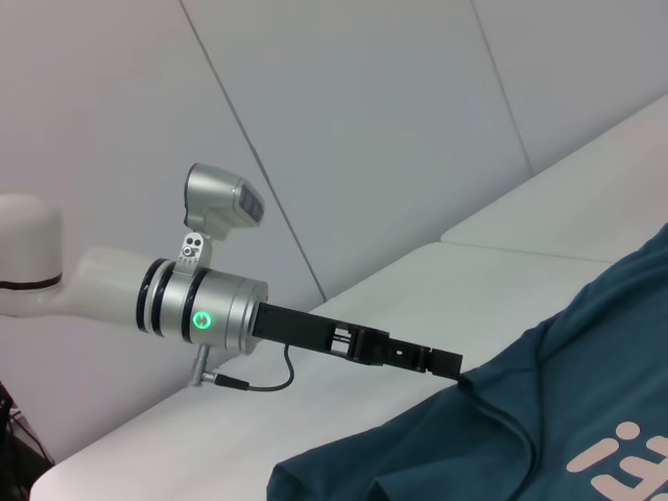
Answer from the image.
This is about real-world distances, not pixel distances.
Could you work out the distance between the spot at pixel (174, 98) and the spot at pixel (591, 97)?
~64.2 centimetres.
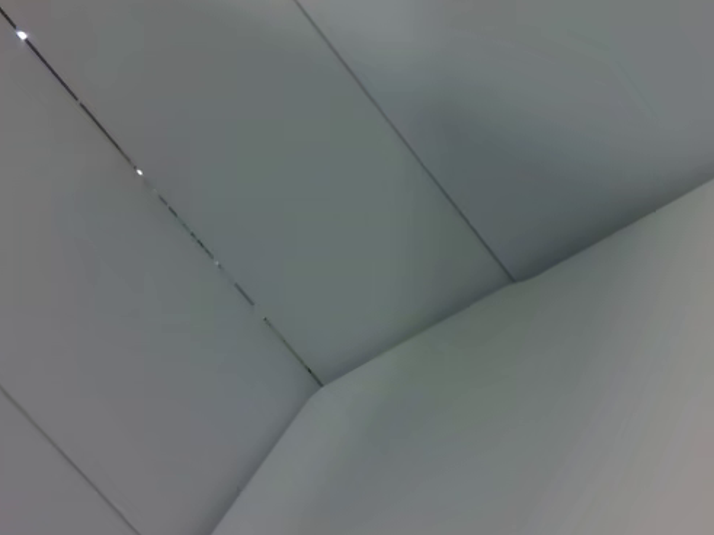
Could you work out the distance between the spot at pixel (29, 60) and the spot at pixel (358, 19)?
~46.5 centimetres.
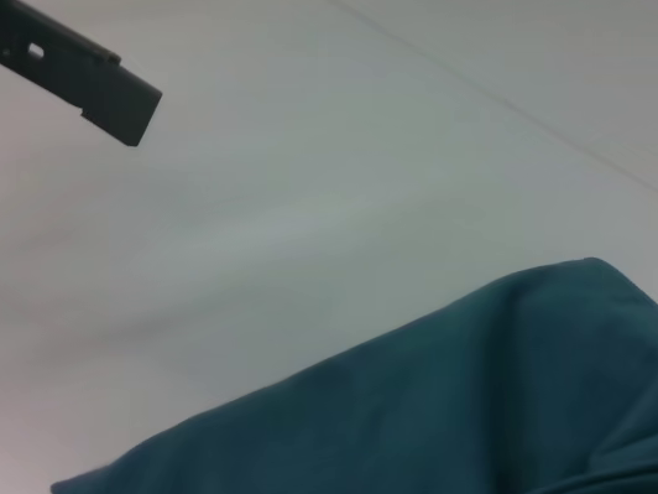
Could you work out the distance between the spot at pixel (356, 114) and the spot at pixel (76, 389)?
~25.5 centimetres.
